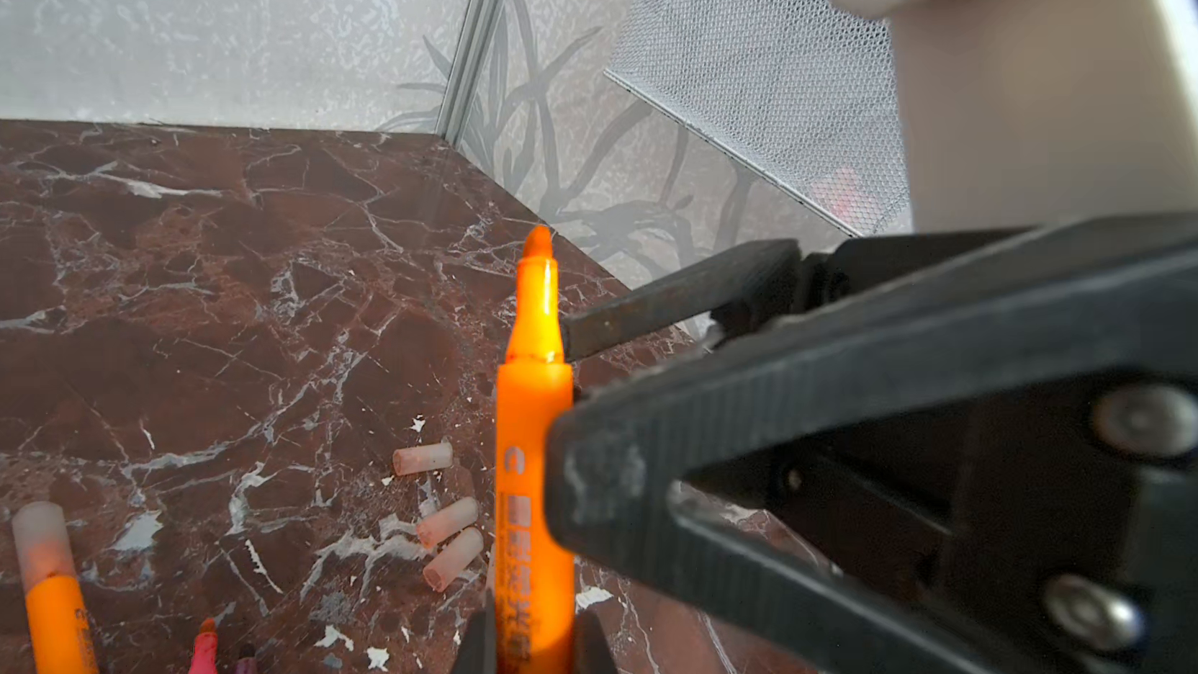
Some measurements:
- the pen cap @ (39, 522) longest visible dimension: 33 millimetres.
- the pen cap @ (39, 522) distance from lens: 203 millimetres.
